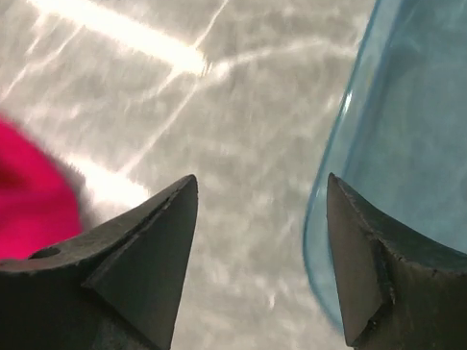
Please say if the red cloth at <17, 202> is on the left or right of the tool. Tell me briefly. The red cloth at <17, 202> lies to the gripper's left.
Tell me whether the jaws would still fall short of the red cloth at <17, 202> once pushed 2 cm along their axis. Yes.
